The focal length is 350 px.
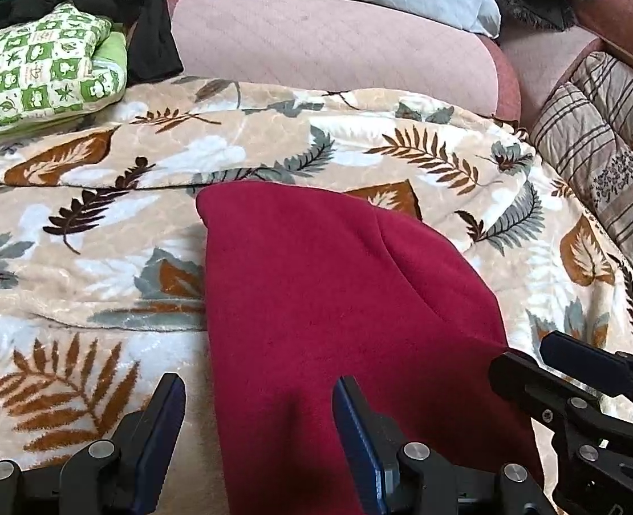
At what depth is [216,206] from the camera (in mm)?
227

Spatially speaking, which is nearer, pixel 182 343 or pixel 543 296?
pixel 182 343

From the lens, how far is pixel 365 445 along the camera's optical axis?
81mm

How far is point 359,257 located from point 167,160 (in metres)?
0.29

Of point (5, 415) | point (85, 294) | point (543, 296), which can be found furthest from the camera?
point (543, 296)

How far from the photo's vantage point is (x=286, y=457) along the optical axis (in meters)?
0.13

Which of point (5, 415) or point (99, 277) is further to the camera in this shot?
point (99, 277)

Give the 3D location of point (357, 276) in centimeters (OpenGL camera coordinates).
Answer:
(2.4, -1.0, -20.5)

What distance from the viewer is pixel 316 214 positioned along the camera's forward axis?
9.07 inches

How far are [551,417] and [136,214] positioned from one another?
35.6 centimetres

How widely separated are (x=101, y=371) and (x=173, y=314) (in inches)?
2.59

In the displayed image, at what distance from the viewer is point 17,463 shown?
13.0cm

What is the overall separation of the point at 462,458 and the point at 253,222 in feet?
0.58

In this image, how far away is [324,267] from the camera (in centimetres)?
20.4

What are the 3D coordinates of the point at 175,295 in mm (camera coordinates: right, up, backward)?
(-107, -28, -253)

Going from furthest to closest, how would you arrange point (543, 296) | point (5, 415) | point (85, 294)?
point (543, 296) → point (85, 294) → point (5, 415)

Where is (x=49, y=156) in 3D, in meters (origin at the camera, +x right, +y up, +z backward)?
(-0.349, 0.151, -0.363)

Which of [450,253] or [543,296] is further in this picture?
[543,296]

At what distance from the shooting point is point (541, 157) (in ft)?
1.98

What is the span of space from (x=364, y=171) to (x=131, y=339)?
1.066 feet

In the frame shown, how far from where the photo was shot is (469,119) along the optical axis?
0.59 meters

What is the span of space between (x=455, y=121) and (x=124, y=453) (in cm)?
68.2

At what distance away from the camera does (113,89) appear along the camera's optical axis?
1.338 feet
